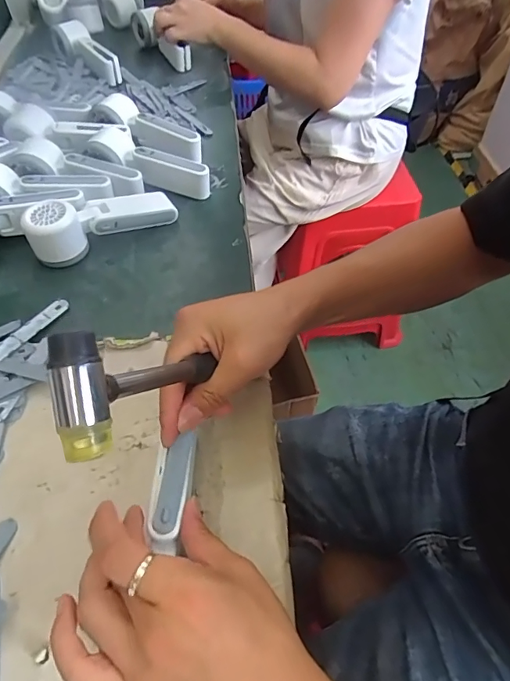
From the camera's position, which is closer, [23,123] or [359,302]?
[359,302]

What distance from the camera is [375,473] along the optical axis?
0.52m

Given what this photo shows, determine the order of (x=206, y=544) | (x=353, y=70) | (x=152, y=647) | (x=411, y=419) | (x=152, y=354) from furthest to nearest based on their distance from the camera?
(x=353, y=70) → (x=411, y=419) → (x=152, y=354) → (x=206, y=544) → (x=152, y=647)

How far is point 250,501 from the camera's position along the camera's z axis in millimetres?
347

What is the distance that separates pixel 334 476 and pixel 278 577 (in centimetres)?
24.4

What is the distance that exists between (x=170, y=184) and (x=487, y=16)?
148.4 cm

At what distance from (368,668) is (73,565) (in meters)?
0.30

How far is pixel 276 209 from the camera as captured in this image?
0.90 meters

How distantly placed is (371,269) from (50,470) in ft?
1.03

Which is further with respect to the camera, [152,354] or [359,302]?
[152,354]

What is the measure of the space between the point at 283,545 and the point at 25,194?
18.23 inches

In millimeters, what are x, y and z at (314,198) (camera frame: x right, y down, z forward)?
(115, -276, 871)

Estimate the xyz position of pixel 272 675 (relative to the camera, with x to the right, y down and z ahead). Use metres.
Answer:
(0.009, 0.168, 0.225)

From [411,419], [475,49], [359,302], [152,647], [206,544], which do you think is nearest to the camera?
[152,647]

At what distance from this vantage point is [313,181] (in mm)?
856

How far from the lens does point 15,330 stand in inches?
17.29

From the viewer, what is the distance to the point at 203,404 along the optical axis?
1.059ft

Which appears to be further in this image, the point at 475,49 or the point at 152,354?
the point at 475,49

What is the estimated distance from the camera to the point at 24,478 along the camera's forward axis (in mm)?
356

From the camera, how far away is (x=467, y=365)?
4.143 ft

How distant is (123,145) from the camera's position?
598 millimetres

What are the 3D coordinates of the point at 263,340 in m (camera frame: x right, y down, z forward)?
(0.007, 0.000, 0.325)

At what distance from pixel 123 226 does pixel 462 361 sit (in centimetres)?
106.8
